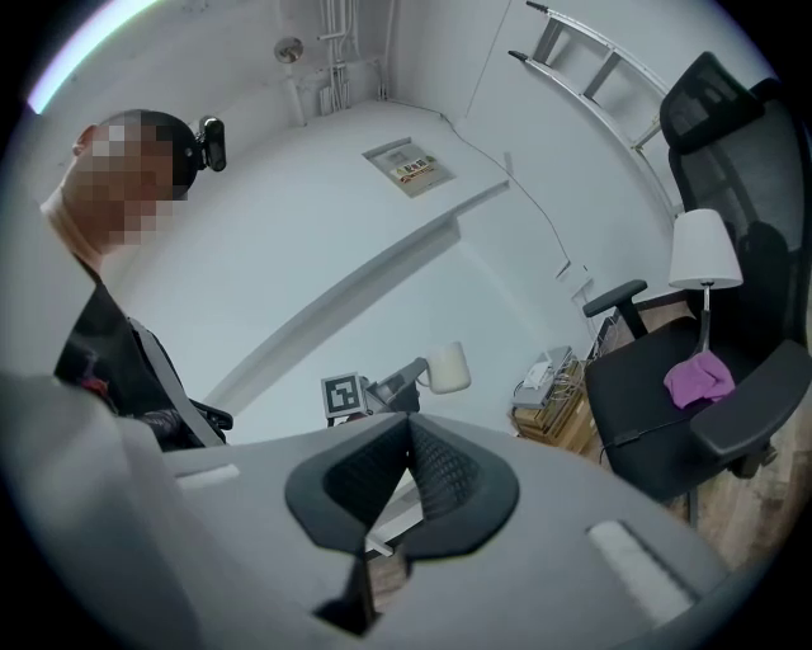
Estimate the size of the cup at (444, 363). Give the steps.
Actual size ≈ 8.7 cm
Edge pixels: (440, 347), (451, 392)
Apparent size = √((451 - 440)² + (392 - 347)²) = 46 px
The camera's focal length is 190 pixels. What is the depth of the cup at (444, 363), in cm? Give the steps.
Depth = focal length · actual size / apparent size = 190 · 8.7 / 46 = 35.9 cm
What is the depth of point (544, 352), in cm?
112.8
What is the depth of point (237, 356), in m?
0.78
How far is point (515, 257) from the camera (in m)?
1.17
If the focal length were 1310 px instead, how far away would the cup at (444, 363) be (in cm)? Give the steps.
Depth = focal length · actual size / apparent size = 1310 · 8.7 / 46 = 247.8 cm
